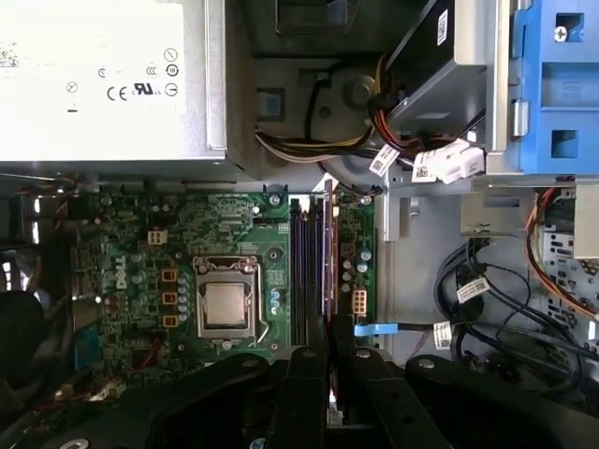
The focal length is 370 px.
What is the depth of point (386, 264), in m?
0.31
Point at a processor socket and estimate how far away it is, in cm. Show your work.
Location: (229, 287)
Opposite edges: (227, 256), (227, 339)
Size in the image = 339 − 256 = 83 px
True size ≈ 6.6 cm
Depth = focal length × true size ÷ size in the image = 370 × 6.6 ÷ 83 = 29.4 cm
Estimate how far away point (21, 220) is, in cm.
22.9
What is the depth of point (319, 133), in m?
0.30
